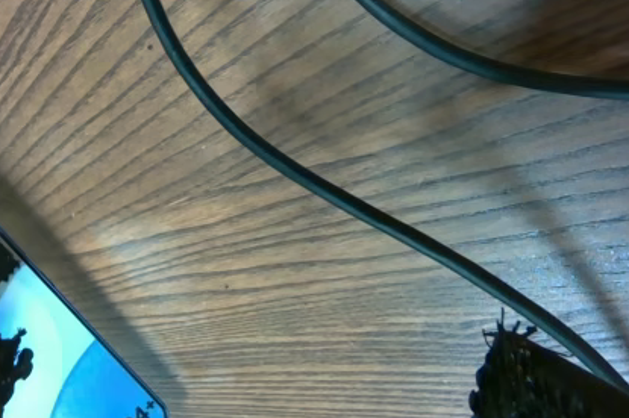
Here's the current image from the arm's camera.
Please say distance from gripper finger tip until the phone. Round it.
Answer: 17 centimetres from the fingertips.
